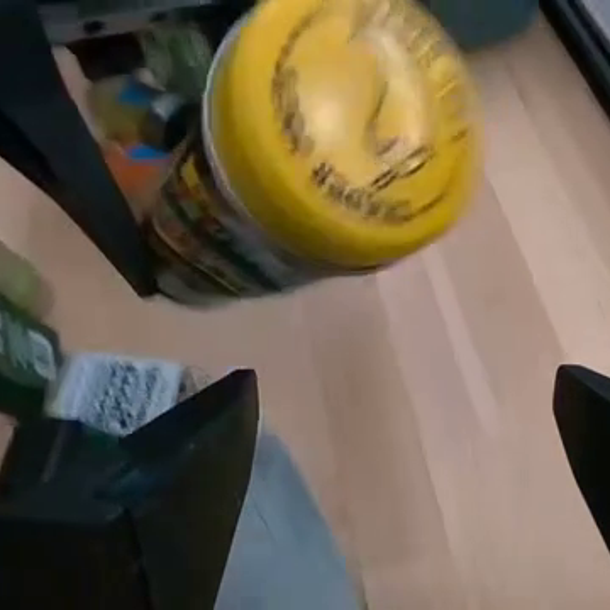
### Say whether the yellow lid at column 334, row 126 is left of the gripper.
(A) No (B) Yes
(B)

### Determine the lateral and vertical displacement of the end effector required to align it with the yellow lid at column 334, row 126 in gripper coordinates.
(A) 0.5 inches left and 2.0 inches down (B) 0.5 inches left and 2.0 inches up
(B)

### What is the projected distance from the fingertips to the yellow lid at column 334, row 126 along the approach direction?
0.2 inches.

